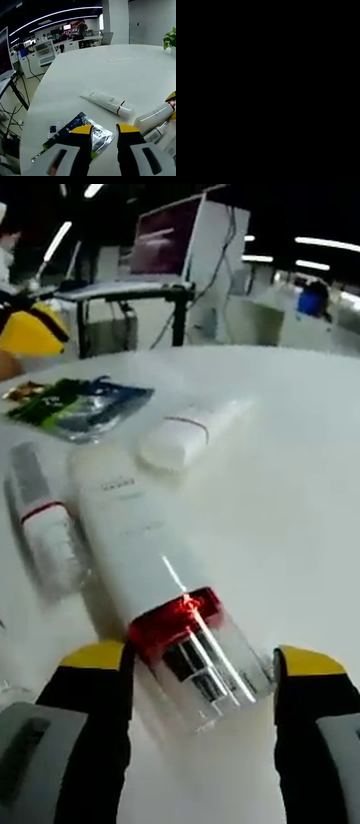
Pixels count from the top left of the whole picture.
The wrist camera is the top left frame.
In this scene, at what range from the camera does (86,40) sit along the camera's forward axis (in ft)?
8.047

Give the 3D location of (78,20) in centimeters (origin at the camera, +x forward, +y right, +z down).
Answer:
(427.8, -77.6, -421.0)

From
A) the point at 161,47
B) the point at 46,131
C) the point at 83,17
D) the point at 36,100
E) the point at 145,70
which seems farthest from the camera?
the point at 83,17

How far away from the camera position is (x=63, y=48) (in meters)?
2.235

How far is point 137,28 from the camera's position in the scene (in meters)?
2.451

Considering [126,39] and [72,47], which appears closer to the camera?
[72,47]

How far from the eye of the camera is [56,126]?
0.226m

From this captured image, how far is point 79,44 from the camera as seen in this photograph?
2229 millimetres

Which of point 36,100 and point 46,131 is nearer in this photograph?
point 46,131

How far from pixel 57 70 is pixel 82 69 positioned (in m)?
0.183

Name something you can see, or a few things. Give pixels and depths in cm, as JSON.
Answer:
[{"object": "white tube", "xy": [108, 102], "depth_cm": 24.0}, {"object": "sachet", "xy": [102, 139], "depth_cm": 17.9}]

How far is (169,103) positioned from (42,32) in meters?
6.332

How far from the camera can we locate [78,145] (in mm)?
71

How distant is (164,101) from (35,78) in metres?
2.962

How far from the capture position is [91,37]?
8.140 feet

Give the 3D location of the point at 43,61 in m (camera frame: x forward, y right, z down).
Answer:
(1.676, -1.007, -0.573)

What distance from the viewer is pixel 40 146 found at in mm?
176

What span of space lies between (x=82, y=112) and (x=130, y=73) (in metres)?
0.295
